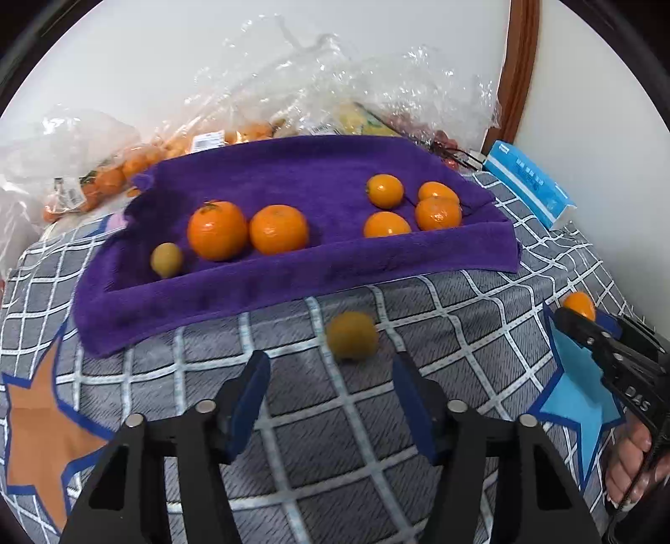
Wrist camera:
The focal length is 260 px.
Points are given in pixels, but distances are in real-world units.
<question>How far from point (156, 286) is point (135, 409)? No need to be exact.</question>
<answer>Approximately 72 millimeters</answer>
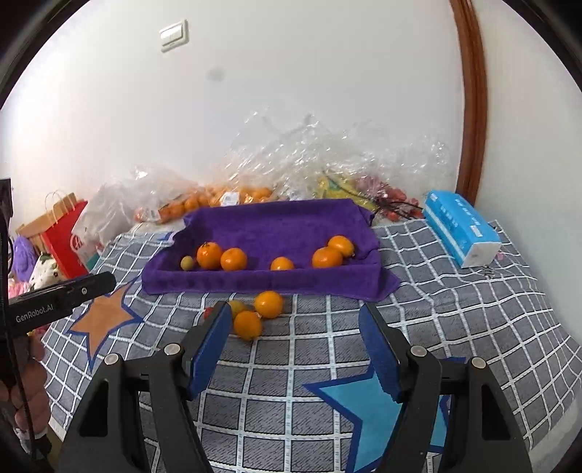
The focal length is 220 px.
<question>How far from point (338, 242) is point (254, 389)? No need to be exact.</question>
<answer>Approximately 230 millimeters</answer>
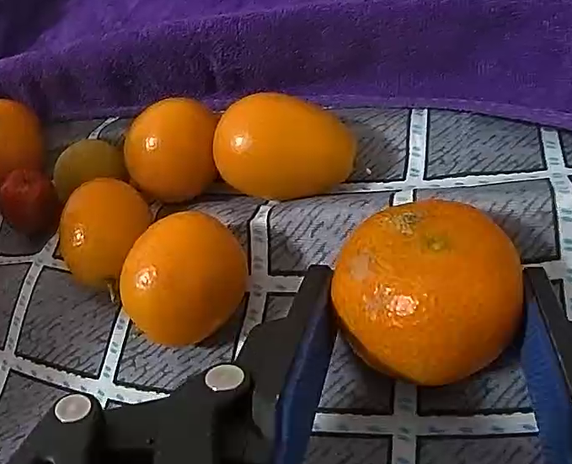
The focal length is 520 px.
<question>How far from point (109, 429) is point (131, 376)? No need to be exact.</question>
<answer>Approximately 67 millimeters</answer>
